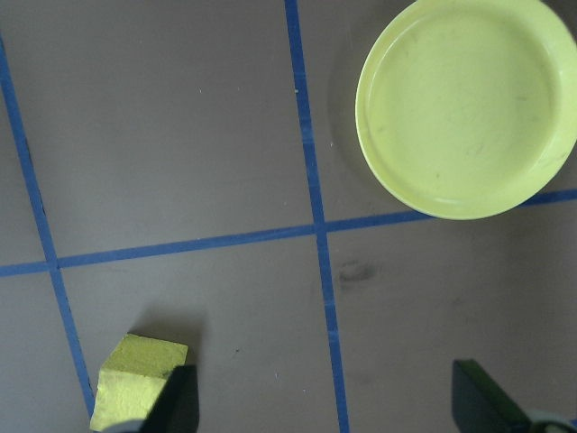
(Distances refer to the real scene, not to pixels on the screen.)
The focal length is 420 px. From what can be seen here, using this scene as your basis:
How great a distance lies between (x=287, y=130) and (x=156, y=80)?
11.5cm

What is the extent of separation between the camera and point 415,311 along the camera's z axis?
393mm

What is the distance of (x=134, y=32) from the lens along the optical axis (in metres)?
0.34

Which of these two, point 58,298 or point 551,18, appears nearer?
point 551,18

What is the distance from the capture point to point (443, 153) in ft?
1.17

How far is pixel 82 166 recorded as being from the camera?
1.180ft

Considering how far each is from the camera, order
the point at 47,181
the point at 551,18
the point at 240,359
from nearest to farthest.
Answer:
the point at 551,18 → the point at 47,181 → the point at 240,359

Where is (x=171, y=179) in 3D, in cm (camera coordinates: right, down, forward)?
(-10.5, -3.2, 36.3)

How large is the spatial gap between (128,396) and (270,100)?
27.3 cm

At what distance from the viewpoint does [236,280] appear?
0.38 metres

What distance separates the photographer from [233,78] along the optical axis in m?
0.34

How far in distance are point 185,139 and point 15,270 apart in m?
0.20

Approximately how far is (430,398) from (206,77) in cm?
36.9

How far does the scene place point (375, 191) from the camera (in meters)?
0.37

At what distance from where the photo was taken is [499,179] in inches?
14.23

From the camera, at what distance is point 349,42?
340 millimetres

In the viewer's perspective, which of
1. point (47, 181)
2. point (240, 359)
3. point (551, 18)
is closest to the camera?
point (551, 18)

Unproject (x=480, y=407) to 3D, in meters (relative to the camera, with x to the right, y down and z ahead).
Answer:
(0.056, 0.057, 0.124)

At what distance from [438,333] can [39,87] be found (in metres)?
0.42

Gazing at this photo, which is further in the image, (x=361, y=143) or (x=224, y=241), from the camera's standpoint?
(x=224, y=241)

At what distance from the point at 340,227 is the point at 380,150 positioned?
0.08 m

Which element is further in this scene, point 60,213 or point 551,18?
point 60,213

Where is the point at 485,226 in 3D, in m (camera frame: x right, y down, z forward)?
(0.174, 0.010, 0.375)
